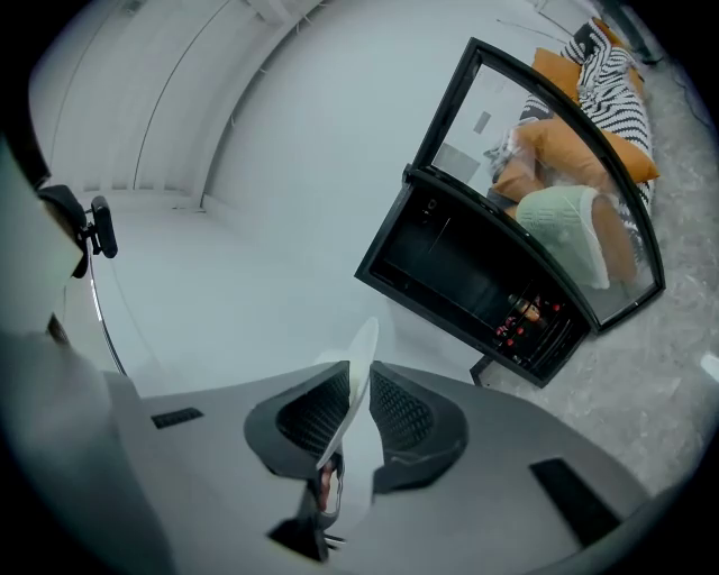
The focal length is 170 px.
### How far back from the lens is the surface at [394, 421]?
Close to 7.7 cm.

